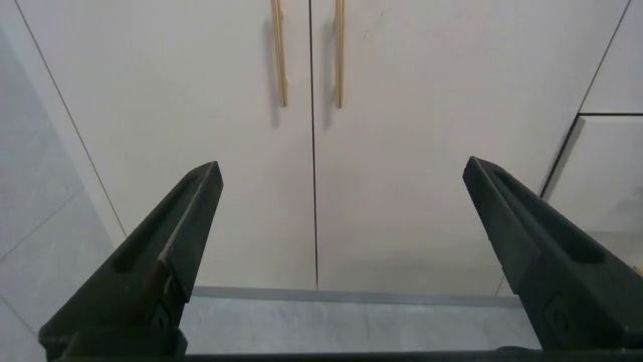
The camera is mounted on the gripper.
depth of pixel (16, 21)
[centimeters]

Approx. 45.8 cm

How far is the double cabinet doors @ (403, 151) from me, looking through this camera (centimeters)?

Approx. 54.0 cm

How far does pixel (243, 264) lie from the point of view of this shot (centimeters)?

Approx. 71.7 cm

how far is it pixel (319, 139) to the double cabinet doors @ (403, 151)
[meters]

Approx. 0.139 m

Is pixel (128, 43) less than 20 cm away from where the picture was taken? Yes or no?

No

